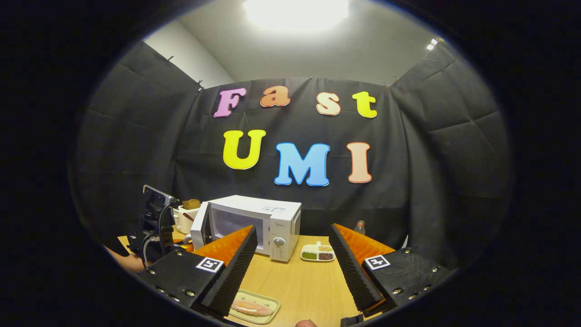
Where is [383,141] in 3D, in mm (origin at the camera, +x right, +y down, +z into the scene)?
(649, -202, 857)

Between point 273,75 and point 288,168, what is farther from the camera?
point 273,75

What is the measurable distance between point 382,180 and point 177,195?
1581 millimetres

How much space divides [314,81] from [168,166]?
150.8cm

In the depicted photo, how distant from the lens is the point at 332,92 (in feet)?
3.243

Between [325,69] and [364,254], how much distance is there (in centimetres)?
267.6

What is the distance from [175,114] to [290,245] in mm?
1550

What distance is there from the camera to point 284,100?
1.012 meters

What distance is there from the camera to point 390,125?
856 millimetres

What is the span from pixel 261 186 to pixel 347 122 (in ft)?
2.552

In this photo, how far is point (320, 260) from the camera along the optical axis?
0.470m

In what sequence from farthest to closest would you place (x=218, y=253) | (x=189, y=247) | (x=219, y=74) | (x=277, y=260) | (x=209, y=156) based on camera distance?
1. (x=219, y=74)
2. (x=209, y=156)
3. (x=277, y=260)
4. (x=189, y=247)
5. (x=218, y=253)

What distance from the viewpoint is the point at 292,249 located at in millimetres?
524

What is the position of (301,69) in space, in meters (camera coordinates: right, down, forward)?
(0.181, -1.900, 1.971)

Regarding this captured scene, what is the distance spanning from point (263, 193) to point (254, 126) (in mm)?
556

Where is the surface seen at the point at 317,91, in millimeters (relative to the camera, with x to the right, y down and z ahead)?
(211, -680, 1004)

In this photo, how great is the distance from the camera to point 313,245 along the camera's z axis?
606mm

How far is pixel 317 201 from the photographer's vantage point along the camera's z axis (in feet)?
2.846

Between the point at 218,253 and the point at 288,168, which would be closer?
the point at 218,253

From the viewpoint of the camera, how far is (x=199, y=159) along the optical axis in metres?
0.992

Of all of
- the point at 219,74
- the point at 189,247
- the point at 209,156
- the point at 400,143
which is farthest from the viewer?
the point at 219,74

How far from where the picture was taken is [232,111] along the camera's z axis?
1.056 meters

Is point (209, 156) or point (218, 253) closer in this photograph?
point (218, 253)
